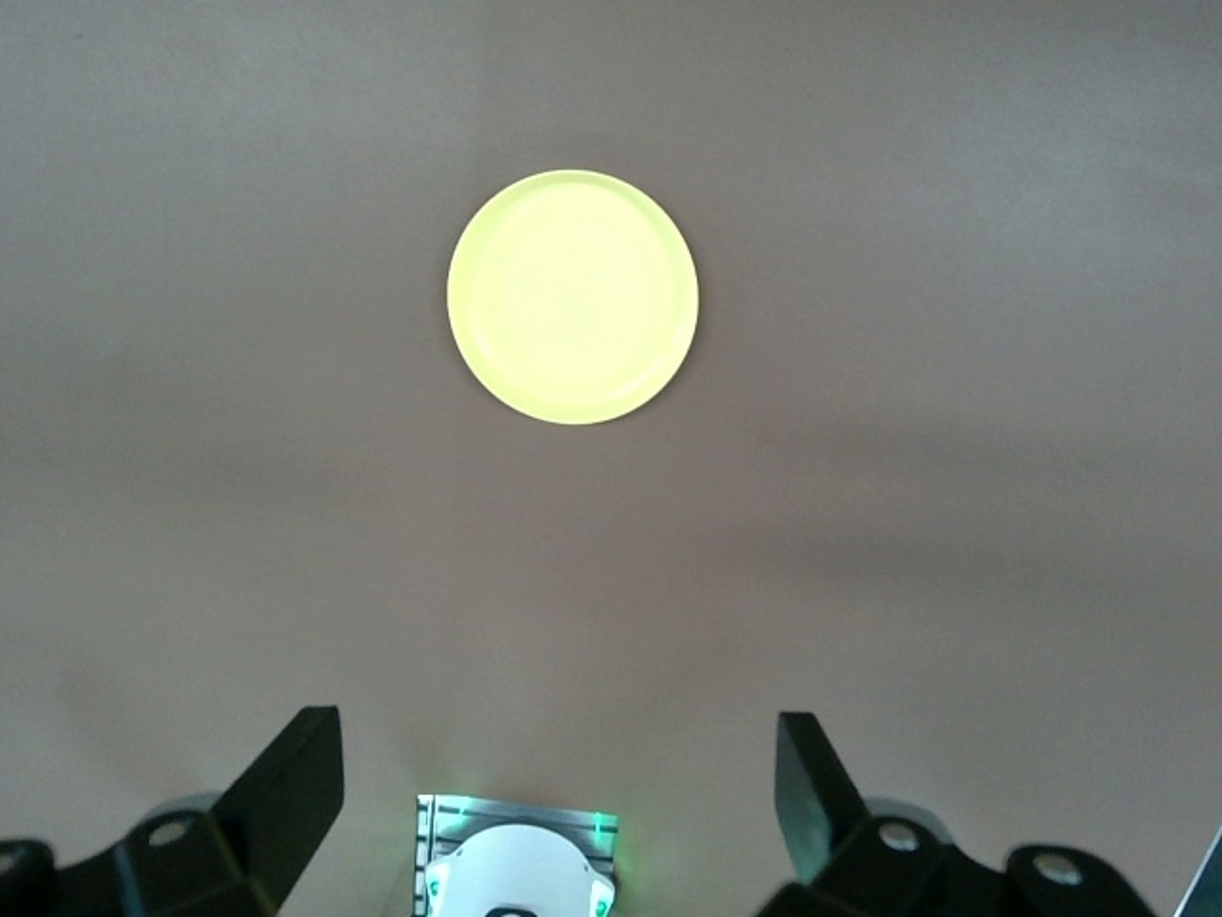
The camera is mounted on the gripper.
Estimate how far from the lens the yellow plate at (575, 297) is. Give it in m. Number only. 0.56
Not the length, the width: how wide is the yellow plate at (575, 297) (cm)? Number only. 19
